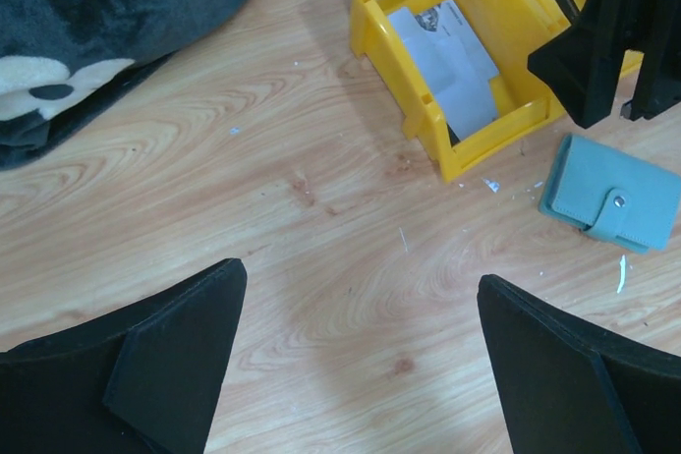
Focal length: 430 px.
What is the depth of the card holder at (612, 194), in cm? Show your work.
Physical size ≈ 7.8 cm
Edges: (596, 239), (628, 155)
Size in the image = √((628 - 596)² + (239 - 155)²) = 90 px
Distance = focal length · physical size / size in the image = 430 · 7.8 / 90 = 37.3 cm
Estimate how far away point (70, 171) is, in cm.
35.6
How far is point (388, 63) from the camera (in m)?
0.333
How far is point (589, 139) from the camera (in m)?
0.366
